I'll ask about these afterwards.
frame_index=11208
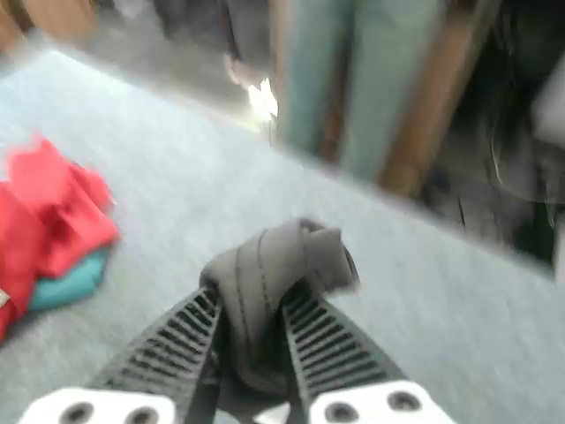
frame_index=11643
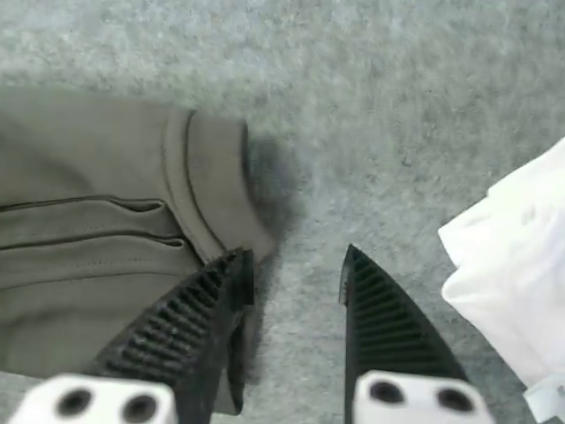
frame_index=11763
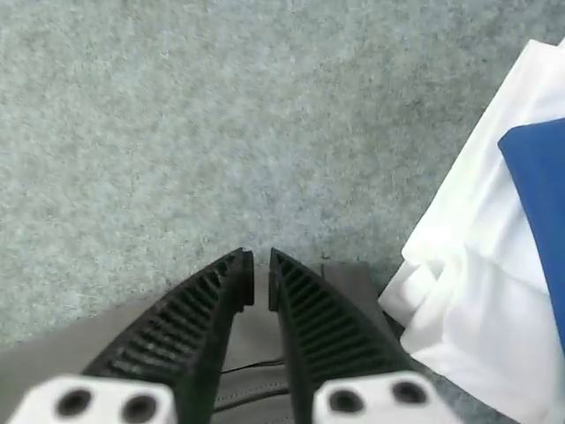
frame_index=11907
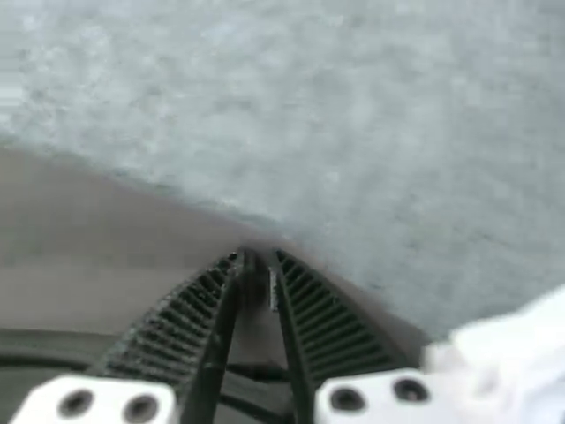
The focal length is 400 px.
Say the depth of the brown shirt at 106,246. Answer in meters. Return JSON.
{"estimate_m": 0.128}
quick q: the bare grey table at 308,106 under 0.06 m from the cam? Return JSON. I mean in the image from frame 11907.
{"estimate": false}
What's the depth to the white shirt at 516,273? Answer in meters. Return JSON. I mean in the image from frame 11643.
{"estimate_m": 0.150}
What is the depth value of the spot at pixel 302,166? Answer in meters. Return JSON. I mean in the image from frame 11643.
{"estimate_m": 0.161}
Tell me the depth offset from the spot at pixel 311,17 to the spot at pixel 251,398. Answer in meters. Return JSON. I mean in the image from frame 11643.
{"estimate_m": 0.043}
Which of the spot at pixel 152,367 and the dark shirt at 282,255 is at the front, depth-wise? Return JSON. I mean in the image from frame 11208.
{"estimate": "spot at pixel 152,367"}
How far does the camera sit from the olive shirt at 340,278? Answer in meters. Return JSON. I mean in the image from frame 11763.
{"estimate_m": 0.178}
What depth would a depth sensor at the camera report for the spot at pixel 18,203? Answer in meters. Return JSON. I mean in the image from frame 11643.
{"estimate_m": 0.164}
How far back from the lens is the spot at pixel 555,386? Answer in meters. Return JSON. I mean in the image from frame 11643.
{"estimate_m": 0.156}
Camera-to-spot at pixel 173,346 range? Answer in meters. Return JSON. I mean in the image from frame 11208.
{"estimate_m": 0.091}
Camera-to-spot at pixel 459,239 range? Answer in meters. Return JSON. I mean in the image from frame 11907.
{"estimate_m": 0.140}
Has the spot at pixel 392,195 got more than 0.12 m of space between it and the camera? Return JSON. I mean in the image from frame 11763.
{"estimate": true}
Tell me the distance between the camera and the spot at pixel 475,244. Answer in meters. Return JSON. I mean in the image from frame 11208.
{"estimate_m": 0.438}
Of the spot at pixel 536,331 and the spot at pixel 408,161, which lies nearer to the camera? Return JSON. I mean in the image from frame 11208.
{"estimate": "spot at pixel 536,331"}
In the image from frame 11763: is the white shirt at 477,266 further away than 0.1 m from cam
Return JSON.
{"estimate": true}
